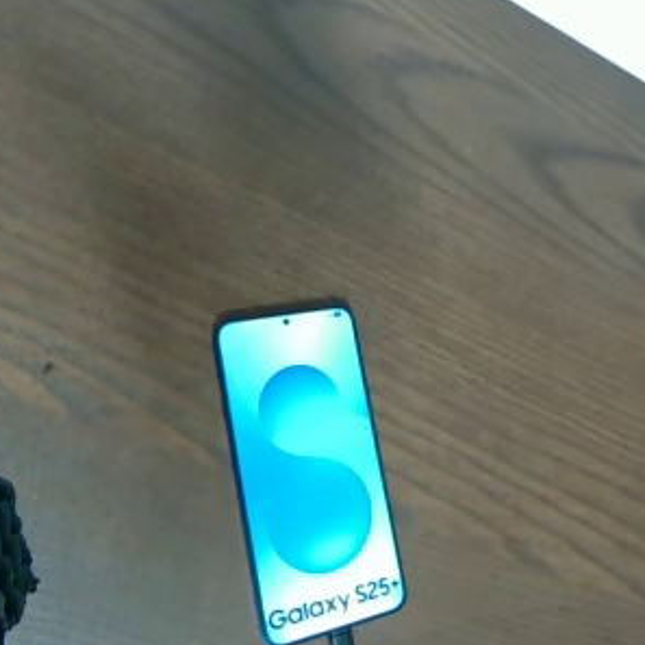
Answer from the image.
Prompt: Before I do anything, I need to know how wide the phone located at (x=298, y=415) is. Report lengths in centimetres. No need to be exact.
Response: approx. 7 cm

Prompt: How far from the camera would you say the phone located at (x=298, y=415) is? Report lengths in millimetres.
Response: approx. 352 mm

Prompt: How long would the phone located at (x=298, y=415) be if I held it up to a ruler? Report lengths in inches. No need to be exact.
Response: approx. 6 in

